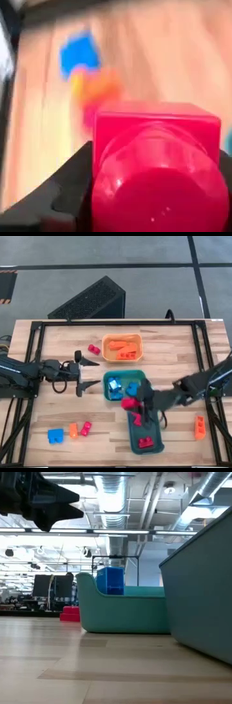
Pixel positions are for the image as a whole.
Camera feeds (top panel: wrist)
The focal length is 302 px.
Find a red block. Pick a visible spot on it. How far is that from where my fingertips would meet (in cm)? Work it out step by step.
Where the fingertips would meet: at (134, 154), depth ≈ 10.9 cm
Red block: at (157, 178), depth ≈ 5.8 cm
Forward = object depth - fingertip depth = 5.8 - 10.9 = -5.1 cm
Right of the fingertips ≈ 0.0 cm
Down from the fingertips ≈ -0.4 cm
Distance = √(forward² + right² + down²) = √((-5.1)² + 0.0² + (-0.4)²) = 5.1 cm
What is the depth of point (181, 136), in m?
0.074
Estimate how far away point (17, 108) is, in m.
0.481
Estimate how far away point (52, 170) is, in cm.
39.2
